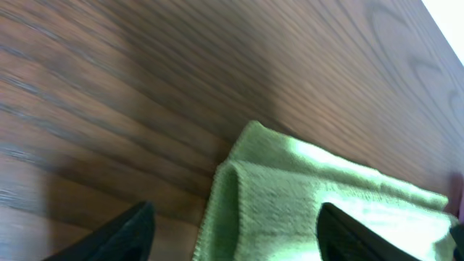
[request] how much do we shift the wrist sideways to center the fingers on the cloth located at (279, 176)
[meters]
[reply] right 0.024 meters
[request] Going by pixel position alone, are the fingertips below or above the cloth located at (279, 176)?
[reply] below
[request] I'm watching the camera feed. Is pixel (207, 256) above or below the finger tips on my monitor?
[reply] below
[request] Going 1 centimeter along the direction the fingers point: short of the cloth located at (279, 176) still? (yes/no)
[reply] yes
